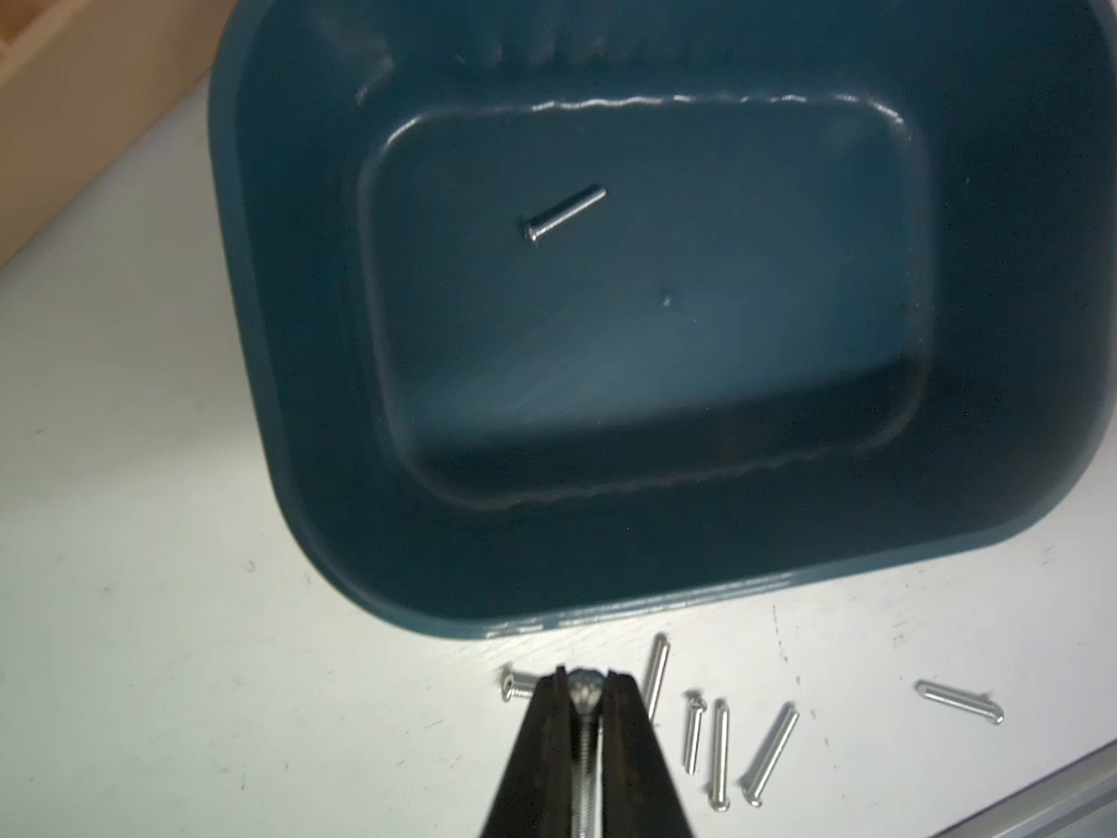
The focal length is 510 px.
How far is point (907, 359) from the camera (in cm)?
21.4
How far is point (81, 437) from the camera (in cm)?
17.1
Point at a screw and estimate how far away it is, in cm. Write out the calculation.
Pixel: (769, 758)
Opposite edges: (749, 803), (792, 703)
Apparent span = sqrt((792 - 749)**2 + (803 - 703)**2) = 109 px
True span ~ 4.6 cm
Distance = focal length * true span / apparent span = 510 * 4.6 / 109 = 21.5 cm
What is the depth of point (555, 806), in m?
0.065
